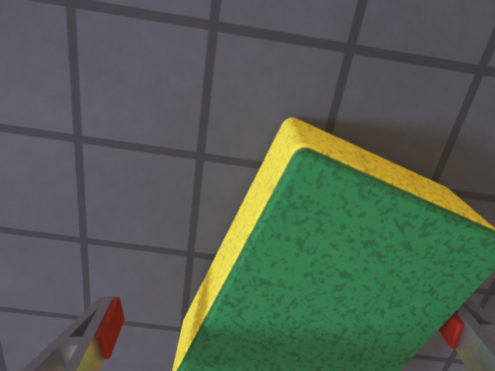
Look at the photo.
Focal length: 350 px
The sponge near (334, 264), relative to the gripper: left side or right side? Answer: right
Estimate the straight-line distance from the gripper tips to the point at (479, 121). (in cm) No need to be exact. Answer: 9
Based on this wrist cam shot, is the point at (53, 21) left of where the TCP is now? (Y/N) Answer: Y
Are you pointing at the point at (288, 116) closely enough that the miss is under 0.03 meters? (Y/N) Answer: N
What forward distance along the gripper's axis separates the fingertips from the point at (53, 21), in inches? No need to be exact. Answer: 1
